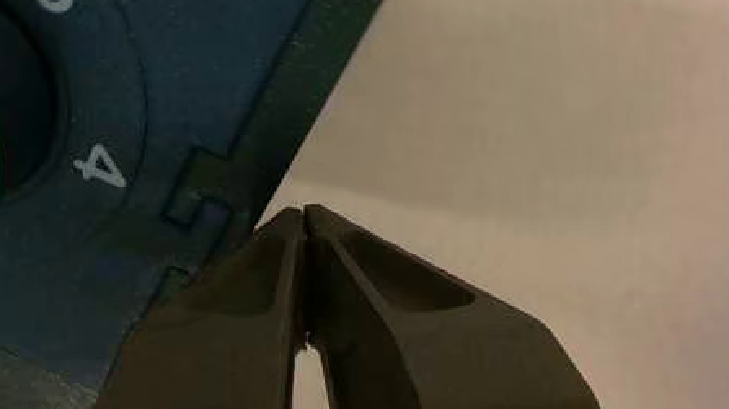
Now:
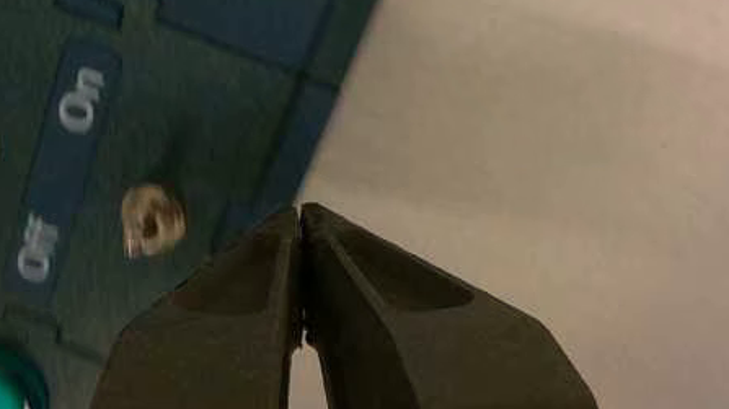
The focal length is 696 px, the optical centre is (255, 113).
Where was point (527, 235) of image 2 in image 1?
out of view
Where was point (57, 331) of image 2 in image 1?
out of view
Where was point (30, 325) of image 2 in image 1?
out of view
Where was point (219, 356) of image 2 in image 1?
on the gripper
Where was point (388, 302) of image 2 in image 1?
on the gripper
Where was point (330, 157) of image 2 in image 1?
out of view
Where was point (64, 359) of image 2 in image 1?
out of view
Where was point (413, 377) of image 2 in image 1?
on the gripper
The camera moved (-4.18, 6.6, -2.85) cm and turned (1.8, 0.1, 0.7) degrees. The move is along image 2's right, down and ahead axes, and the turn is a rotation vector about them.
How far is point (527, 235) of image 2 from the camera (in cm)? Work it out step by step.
Match in image 1: out of view, so can't triangulate
Depth by eye ≈ 17.0 cm
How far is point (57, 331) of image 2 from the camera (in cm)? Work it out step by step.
Match in image 1: out of view, so can't triangulate
Depth by eye ≈ 19.6 cm
